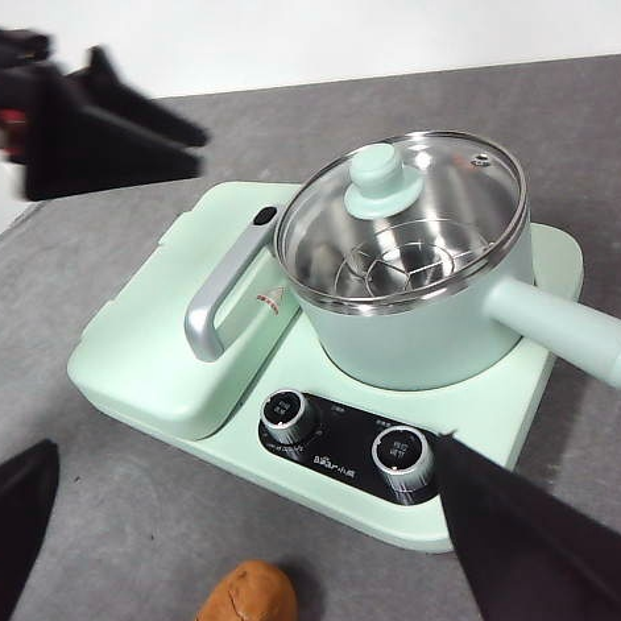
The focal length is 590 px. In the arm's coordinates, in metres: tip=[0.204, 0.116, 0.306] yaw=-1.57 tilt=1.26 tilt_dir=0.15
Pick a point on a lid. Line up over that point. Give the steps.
Lid: at (389, 231)
Spot straight below the gripper: below the picture
Gap right in the picture ≈ 0.039 m
Gap up in the picture ≈ 0.239 m
Picture right, in the arm's axes = (cos(yaw), sin(yaw)) = (cos(-1.57), sin(-1.57)) = (0.001, -1.000)
Picture up, in the arm's axes = (-sin(yaw), cos(yaw)) = (1.000, 0.001)
Move = gap right × picture right + gap up × picture up = 0.039 × (0.001, -1.000) + 0.239 × (1.000, 0.001) = (0.239, -0.039) m
Target = tip + move = (0.204, 0.116) + (0.239, -0.039) = (0.443, 0.077) m
Length of the move = √(0.239² + (-0.039)²) = 0.242 m
Lined up before the move (within 0.02 m)? 0.242 ≥ 0.02, so no
